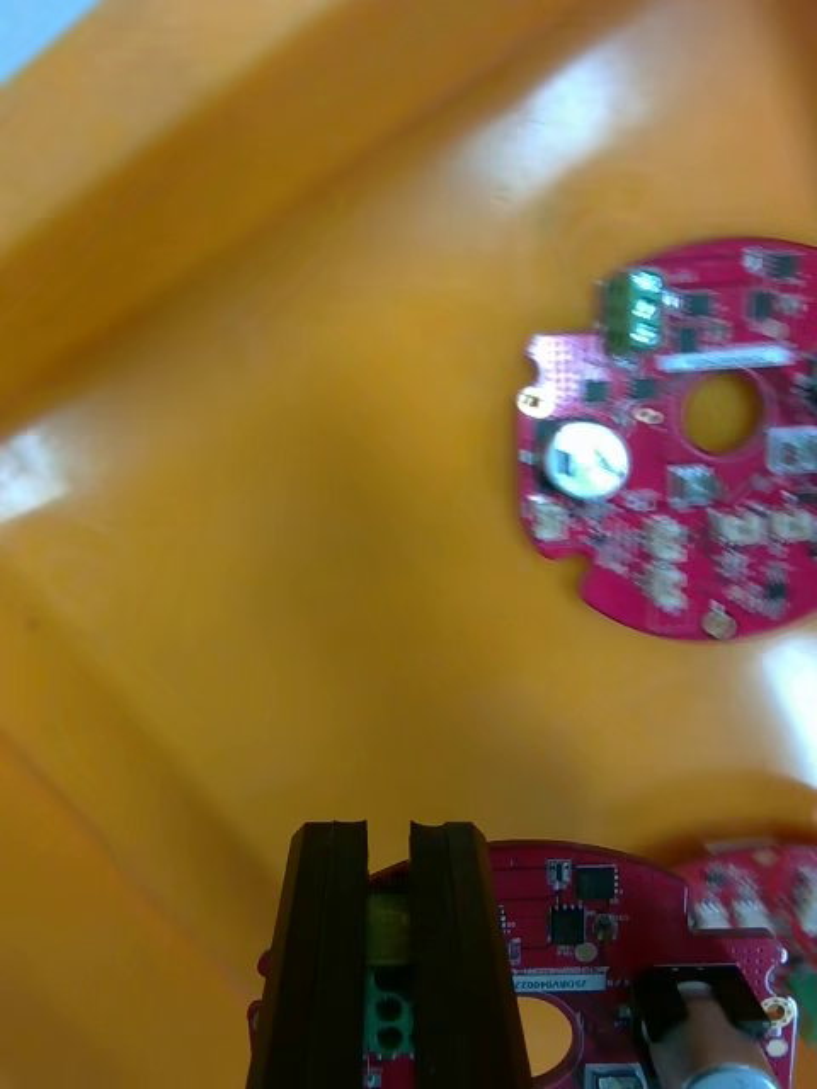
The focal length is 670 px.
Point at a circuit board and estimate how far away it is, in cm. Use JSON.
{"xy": [605, 451], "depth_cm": 13.6}
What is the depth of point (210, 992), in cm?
22.9
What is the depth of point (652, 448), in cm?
15.2
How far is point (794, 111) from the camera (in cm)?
13.5
